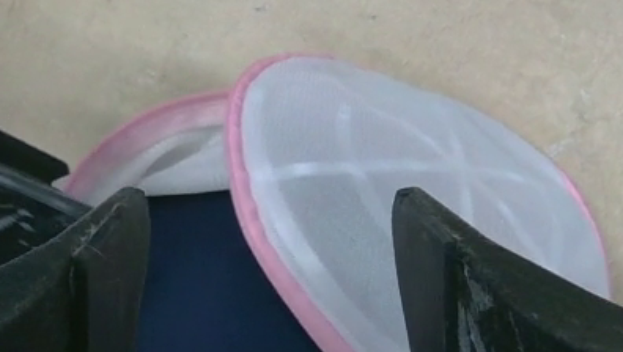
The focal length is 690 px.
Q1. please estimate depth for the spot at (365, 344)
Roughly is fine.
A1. about 187 mm

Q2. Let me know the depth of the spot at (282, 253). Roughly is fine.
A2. about 189 mm

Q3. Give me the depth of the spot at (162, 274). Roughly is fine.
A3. about 225 mm

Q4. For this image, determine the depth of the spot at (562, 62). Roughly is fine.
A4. about 306 mm

